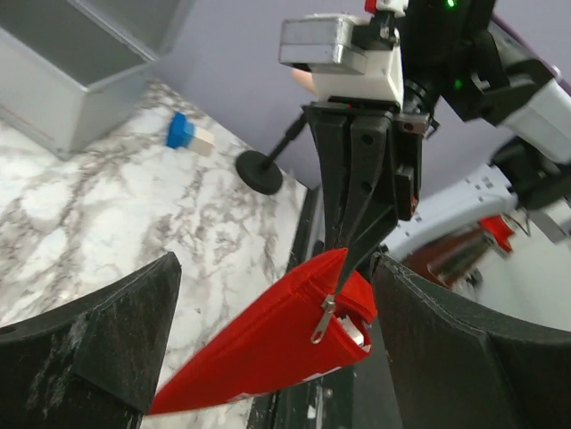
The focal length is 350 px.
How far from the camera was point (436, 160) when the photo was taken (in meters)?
0.771

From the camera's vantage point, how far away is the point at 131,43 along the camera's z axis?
0.507 m

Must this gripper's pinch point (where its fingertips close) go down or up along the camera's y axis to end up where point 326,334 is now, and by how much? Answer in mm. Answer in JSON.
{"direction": "down", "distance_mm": 47}

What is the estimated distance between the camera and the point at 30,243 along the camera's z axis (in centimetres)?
37.6

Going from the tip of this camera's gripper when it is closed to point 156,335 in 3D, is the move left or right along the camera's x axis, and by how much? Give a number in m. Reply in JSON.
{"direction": "left", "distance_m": 0.040}

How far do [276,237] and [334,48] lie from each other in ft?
1.549

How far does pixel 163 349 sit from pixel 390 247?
1.411 ft

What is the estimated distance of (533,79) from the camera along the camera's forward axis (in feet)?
0.916

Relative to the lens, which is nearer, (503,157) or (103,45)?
(503,157)

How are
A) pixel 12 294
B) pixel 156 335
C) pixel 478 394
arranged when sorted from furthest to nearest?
pixel 12 294, pixel 156 335, pixel 478 394

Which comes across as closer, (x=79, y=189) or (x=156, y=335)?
(x=156, y=335)

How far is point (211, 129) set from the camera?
714 mm

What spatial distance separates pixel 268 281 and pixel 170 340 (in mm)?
190

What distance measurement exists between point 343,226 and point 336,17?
12.6 cm

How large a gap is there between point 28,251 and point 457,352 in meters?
0.433

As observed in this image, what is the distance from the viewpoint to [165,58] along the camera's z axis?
2.377 ft

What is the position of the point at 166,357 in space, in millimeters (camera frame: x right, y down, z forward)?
(-137, 156, 393)

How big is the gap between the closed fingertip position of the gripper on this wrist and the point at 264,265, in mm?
428

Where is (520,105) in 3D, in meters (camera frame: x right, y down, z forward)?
(0.193, -0.094, 0.287)

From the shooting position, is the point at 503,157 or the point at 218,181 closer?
the point at 503,157

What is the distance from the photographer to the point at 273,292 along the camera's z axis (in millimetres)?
183

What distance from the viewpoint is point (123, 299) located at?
0.099 m

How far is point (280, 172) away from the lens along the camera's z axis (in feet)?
2.430

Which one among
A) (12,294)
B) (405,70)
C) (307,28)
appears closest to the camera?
(307,28)

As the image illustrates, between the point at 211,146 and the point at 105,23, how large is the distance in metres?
0.236

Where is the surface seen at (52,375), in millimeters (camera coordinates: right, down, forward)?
(-47, 31, 69)

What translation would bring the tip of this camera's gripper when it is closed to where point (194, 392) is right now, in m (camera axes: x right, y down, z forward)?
(-0.042, 0.072, 0.033)
